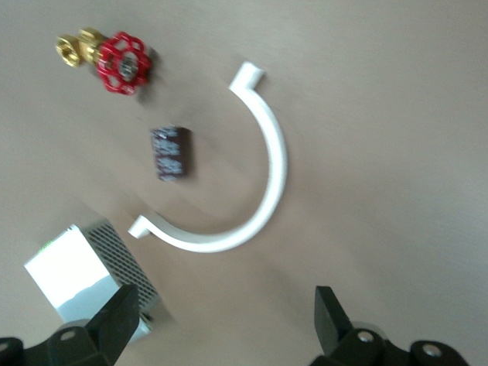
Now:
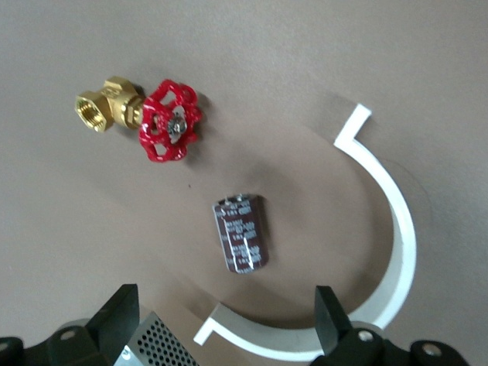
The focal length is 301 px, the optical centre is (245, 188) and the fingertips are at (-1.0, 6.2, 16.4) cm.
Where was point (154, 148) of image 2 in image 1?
[108, 79]
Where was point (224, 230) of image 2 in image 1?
[154, 147]
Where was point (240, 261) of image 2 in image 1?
[166, 171]
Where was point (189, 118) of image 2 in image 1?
[138, 63]
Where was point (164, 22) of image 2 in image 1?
out of view
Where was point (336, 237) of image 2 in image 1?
[236, 163]
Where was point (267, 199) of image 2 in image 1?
[193, 132]
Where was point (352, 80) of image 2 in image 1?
[255, 48]
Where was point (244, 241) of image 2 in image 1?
[169, 156]
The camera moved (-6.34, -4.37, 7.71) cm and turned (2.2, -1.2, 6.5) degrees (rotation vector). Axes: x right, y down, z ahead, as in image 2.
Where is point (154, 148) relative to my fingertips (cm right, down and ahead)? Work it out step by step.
In image 1: (108, 79)
Lens distortion: small
Corrected for the turn = (108, 79) rotated by (-2.2, 1.2, -6.5) degrees = (107, 108)
Disparity in x = 107 - 154 = -47 px
Pixels from centre = 107 - 245 = -138 px
Depth = (focal length · move right - pixels from centre · move ahead) / disparity = (301 · (-6.34) - (-138) · 7.71) / (-47) = (-1908.34 - (-1063.98)) / (-47) = -844.36 / (-47) = 18.0 cm
Right of the camera = (x - centre x) · depth / focal length = (154 - 245) · 18.0 / 301 = -5.4 cm
Down from the camera = (y - centre y) · depth / focal length = (148 - 188) · 18.0 / 301 = -2.4 cm
Offset = (right, down, depth) - fingertips = (-5.4, -2.4, 18.0) - (-1.0, 6.2, 16.4) = (-4.4, -8.6, 1.6) cm
If I closed now, would that point be between the fingertips? no
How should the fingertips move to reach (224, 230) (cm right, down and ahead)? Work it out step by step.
In image 1: (154, 147)
Lens distortion: small
Corrected for the turn = (154, 147) rotated by (-2.2, 1.2, -6.5) degrees = (158, 169)
Disparity in x = 158 - 224 = -66 px
Pixels from centre = 158 - 245 = -87 px
Depth = (focal length · move right - pixels from centre · move ahead) / disparity = (301 · (-6.34) - (-87) · 7.71) / (-66) = (-1908.34 - (-670.77)) / (-66) = -1237.57 / (-66) = 18.8 cm
Right of the camera = (x - centre x) · depth / focal length = (224 - 245) · 18.8 / 301 = -1.3 cm
Down from the camera = (y - centre y) · depth / focal length = (230 - 188) · 18.8 / 301 = 2.6 cm
Offset = (right, down, depth) - fingertips = (-1.3, 2.6, 18.8) - (-1.0, 6.2, 16.4) = (-0.3, -3.6, 2.4) cm
If I closed now, would that point be between the fingertips? no
